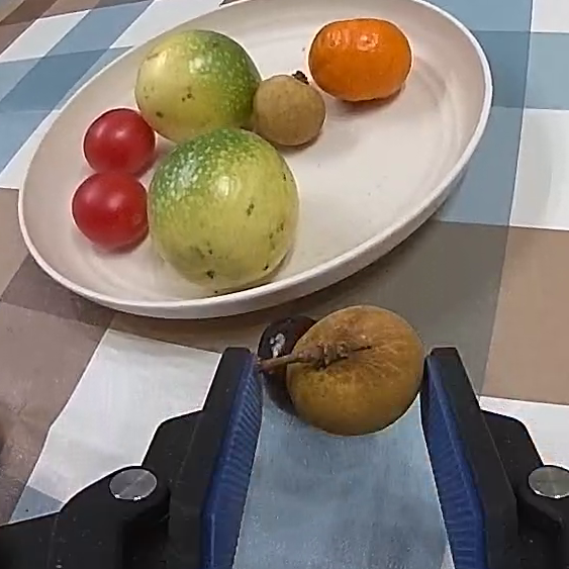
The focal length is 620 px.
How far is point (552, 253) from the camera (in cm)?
19.4
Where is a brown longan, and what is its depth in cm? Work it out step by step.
Position in the image: (358, 370)
Opposite edges: (295, 412), (415, 330)
Span in pixels = sqrt((415 - 295)^2 + (412 - 330)^2) = 145 px
True span ≈ 2.8 cm
Distance = focal length * true span / span in pixels = 620 * 2.8 / 145 = 12.0 cm
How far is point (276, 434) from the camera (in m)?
0.170
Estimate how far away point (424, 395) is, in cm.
11.4
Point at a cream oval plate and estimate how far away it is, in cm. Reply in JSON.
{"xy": [441, 82], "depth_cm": 25.6}
